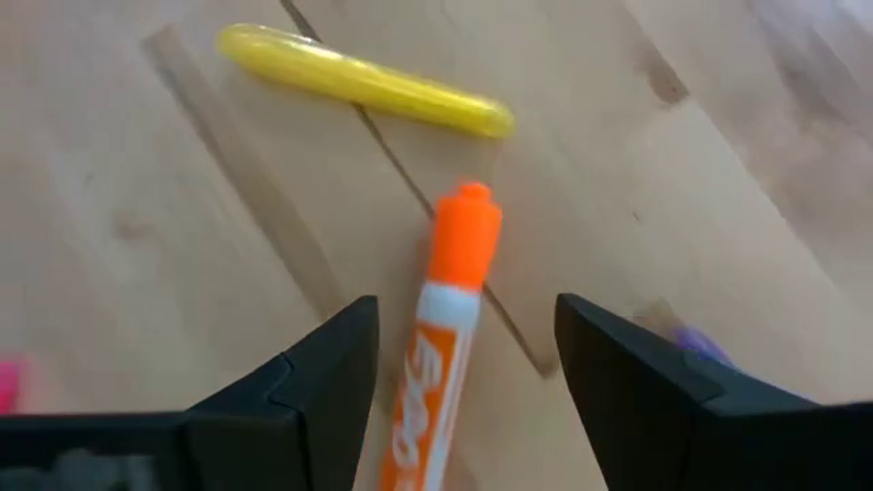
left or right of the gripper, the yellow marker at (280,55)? The yellow marker at (280,55)? left.
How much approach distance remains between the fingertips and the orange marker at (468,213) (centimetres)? That'd be 2 centimetres.
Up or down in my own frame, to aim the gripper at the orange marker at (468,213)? The gripper should go up.
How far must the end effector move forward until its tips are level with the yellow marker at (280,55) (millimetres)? Close to 45 millimetres.
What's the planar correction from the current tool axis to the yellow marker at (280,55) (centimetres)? It's 6 centimetres left and 6 centimetres up in the gripper's frame.
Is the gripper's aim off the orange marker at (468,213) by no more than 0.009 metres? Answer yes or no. no
